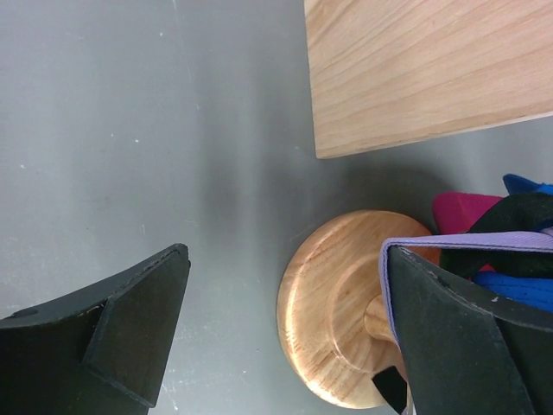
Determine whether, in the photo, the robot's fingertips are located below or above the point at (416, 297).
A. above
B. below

A.

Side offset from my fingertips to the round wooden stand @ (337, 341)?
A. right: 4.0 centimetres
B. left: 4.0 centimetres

A.

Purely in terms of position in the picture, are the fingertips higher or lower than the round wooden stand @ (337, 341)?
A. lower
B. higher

B.

